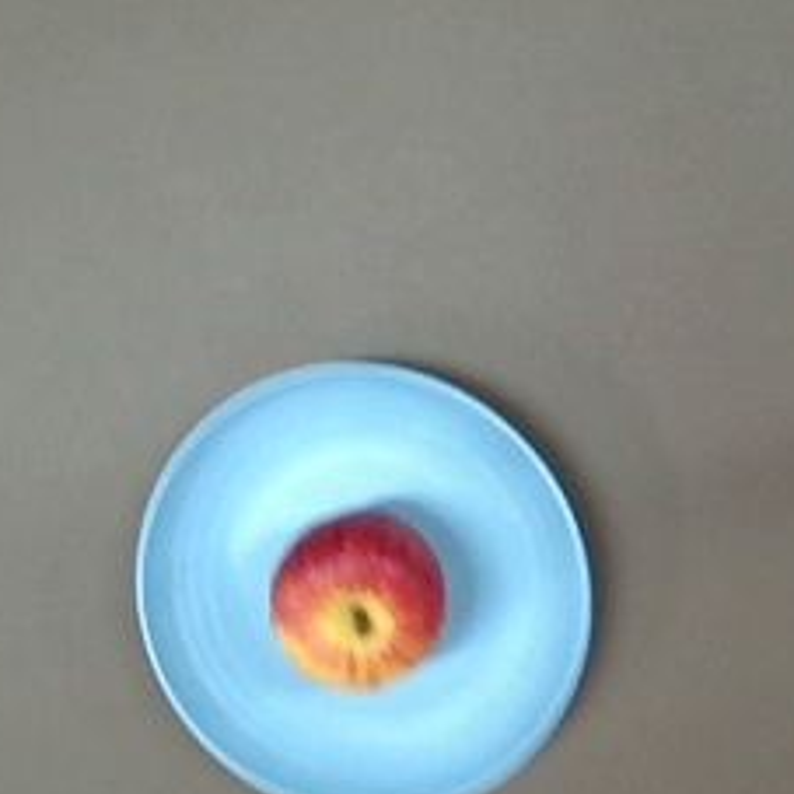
If the blue plate at pixel x=323, y=442 rested centered on top of the apple at pixel x=362, y=575, would it hide the apple at pixel x=362, y=575 from a camera looking straight down?
a. no b. yes

b. yes

If told to leave out the wider object, which of the apple at pixel x=362, y=575 or the blue plate at pixel x=323, y=442 would you keep?
a. the blue plate b. the apple

b. the apple

